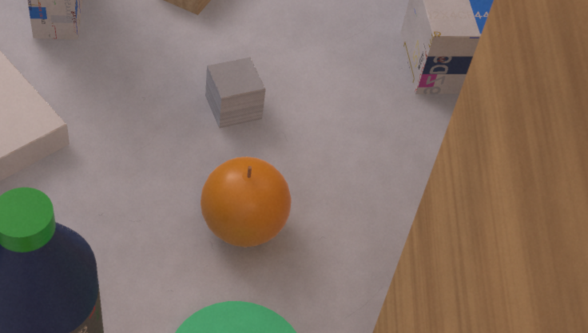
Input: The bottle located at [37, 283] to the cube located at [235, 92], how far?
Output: About 28.7cm.
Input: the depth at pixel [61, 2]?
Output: Roughly 75.3cm.
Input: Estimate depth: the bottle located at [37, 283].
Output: Somewhere near 47.2cm.
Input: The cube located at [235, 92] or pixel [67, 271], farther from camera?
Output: The cube located at [235, 92] is further.
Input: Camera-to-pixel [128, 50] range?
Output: Depth: 78.6cm.
